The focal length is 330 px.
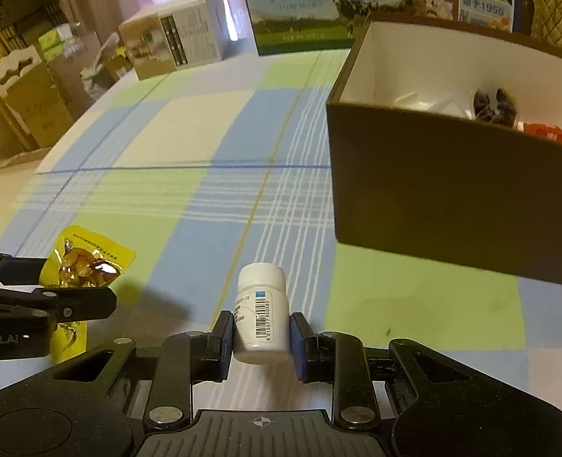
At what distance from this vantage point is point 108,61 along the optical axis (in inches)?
38.25

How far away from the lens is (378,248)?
24.3 centimetres

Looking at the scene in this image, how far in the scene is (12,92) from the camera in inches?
35.24

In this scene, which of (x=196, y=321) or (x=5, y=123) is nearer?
(x=196, y=321)

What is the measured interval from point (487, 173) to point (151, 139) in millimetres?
398

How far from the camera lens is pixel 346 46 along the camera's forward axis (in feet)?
1.705

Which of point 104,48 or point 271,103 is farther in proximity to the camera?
point 104,48

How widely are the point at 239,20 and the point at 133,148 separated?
1.223 metres

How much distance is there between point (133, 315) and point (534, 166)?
0.962 feet

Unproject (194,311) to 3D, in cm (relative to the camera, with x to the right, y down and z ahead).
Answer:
(-6.3, 6.1, 23.1)

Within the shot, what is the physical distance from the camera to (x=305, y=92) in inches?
16.85

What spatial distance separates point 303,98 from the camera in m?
0.416

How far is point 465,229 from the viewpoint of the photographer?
0.194m

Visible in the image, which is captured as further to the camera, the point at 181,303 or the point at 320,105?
the point at 320,105

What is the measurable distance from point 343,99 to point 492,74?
267 mm

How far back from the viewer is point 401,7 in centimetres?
44.6

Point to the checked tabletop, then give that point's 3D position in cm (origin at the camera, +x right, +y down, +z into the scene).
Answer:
(183, 157), at (-11.3, -8.5, 36.8)

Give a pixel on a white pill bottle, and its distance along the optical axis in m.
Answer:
[262,317], 0.129 m

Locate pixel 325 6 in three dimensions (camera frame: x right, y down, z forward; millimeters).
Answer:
(81, -378, 464)
